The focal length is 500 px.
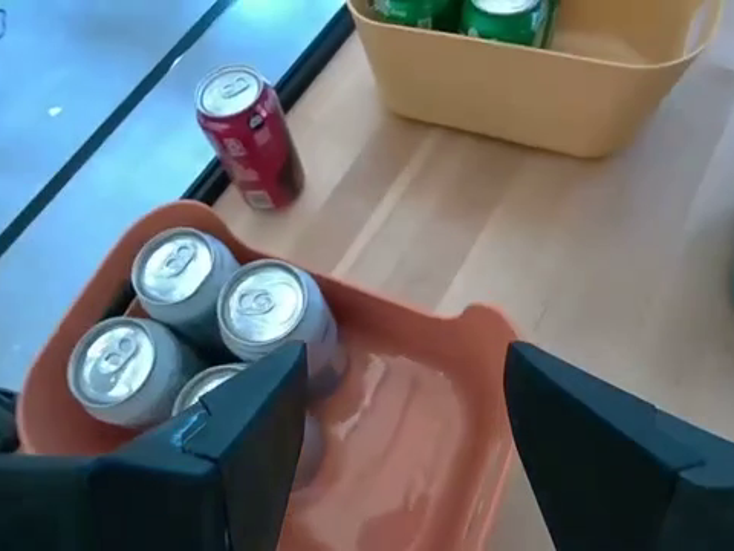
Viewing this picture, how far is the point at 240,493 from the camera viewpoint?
0.067 metres

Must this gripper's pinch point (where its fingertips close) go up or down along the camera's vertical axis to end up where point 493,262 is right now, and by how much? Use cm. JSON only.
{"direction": "up", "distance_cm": 3.1}

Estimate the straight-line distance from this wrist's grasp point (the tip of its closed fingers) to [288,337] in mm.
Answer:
181

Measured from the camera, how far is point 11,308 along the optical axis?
1.436m

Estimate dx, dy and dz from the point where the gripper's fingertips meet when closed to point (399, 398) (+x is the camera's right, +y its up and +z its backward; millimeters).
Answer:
(19, -74, -268)

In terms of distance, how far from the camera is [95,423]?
0.307 metres

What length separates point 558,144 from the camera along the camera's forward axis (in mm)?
441

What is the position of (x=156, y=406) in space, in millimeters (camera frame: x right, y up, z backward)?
(-124, -77, -283)

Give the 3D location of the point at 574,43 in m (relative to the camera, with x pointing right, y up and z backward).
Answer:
(0.209, 0.234, -0.508)

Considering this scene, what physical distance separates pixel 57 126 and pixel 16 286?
2.222 feet

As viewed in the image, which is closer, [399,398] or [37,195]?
[399,398]

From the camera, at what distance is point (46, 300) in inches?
56.47

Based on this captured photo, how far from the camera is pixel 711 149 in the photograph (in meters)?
0.443

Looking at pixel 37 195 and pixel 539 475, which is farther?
pixel 37 195

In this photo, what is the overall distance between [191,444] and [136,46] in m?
2.298

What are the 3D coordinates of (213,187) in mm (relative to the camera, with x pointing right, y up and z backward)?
(-151, 86, -479)

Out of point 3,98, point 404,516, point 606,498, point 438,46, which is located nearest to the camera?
point 606,498

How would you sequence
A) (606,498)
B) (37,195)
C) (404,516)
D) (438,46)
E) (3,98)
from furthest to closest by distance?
(3,98), (37,195), (438,46), (404,516), (606,498)

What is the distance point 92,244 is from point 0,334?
367 mm

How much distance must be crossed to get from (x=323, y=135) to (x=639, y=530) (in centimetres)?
48.1

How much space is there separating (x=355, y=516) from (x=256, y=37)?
190.7cm

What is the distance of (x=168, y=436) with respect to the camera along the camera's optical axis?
0.063 metres

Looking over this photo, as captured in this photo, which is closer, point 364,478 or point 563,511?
point 563,511

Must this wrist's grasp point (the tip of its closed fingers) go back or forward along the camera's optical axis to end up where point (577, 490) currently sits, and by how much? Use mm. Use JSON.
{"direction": "back", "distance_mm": 32}

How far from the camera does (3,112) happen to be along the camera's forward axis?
1.869m

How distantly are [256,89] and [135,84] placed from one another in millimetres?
1762

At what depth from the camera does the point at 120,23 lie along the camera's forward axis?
2034mm
